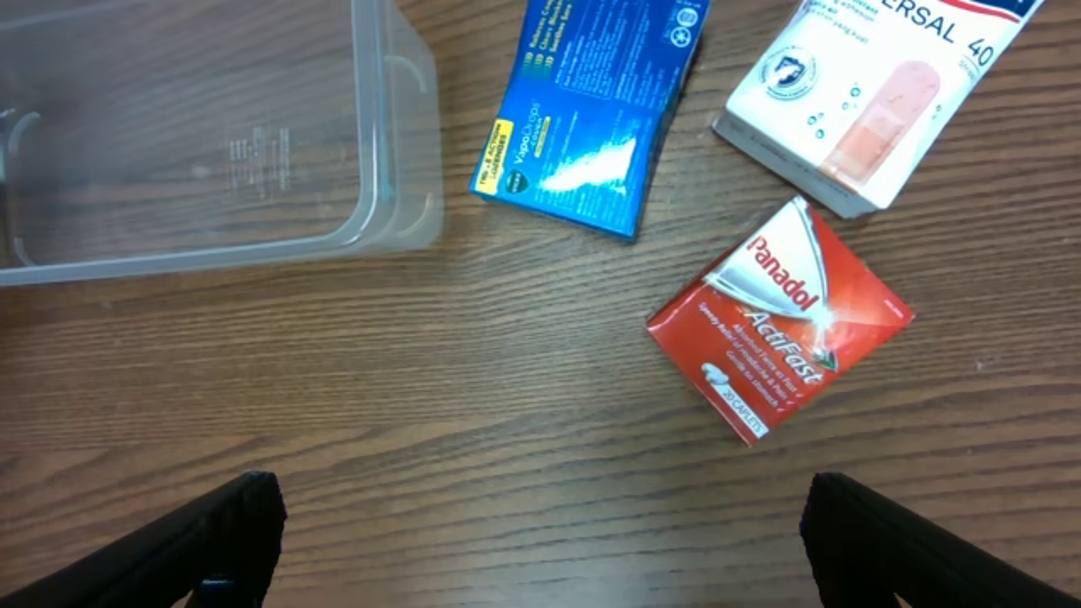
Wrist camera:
For the red box at pixel column 781, row 321 to come late in a sideways sweep across the picture, which side should the sweep start on, left or right?
=> left
With columns numbered from the left edge, is the column shift that would bring the white box at pixel column 879, row 85 to the centre positive or negative?
=> negative
